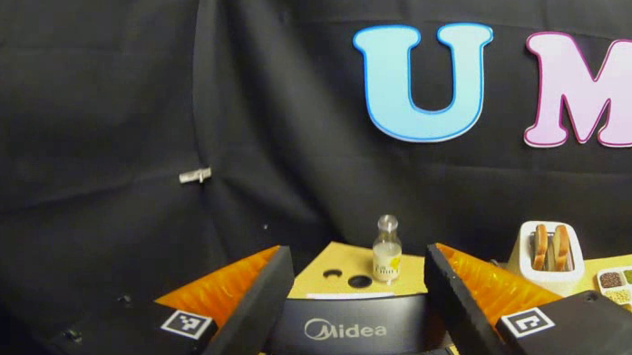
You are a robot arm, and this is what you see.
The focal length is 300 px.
nearest to cam (point <495, 201>|point <355, 166>): point <495, 201>
distance between point <397, 84> and point <186, 122>: 61 cm
point <397, 84> observed depth: 61 cm
